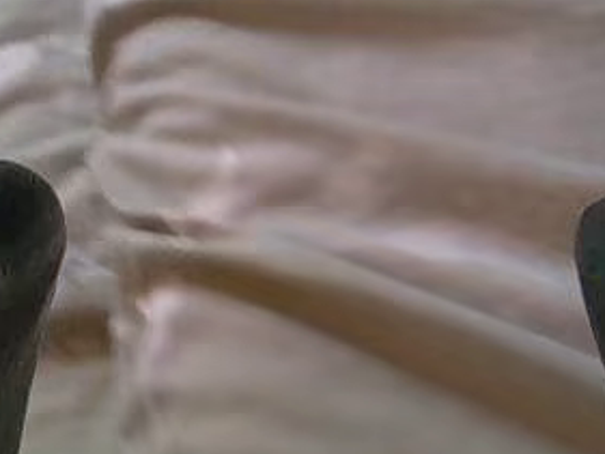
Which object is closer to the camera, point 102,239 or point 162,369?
point 162,369

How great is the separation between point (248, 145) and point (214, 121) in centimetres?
2.3

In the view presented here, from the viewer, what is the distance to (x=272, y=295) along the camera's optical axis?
0.942ft

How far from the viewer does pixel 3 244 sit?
83 mm

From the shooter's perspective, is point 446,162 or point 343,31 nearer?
point 446,162

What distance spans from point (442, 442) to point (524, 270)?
63 mm

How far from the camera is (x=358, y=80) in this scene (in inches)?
13.64

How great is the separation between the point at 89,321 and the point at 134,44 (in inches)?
5.16

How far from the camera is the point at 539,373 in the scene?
0.259m

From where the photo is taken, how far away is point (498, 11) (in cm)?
36.2

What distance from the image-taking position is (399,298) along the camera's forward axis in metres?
0.277

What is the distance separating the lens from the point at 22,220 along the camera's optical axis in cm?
9.0

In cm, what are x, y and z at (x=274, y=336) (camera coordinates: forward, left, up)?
(28.0, 0.9, -3.5)

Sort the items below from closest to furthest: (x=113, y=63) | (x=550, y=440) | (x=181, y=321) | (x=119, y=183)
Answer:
1. (x=550, y=440)
2. (x=181, y=321)
3. (x=119, y=183)
4. (x=113, y=63)

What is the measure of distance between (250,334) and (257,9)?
0.165m

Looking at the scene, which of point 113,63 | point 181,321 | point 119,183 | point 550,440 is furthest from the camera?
point 113,63

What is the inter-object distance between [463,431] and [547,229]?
7.6cm

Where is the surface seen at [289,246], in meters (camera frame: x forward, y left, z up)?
(0.296, 0.005, -0.006)

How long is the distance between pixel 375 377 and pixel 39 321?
0.589ft

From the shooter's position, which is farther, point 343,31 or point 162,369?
point 343,31

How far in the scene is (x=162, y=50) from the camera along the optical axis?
0.382 meters

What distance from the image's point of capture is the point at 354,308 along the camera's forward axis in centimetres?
27.7

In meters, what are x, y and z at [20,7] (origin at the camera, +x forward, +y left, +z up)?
(0.555, 0.187, 0.145)
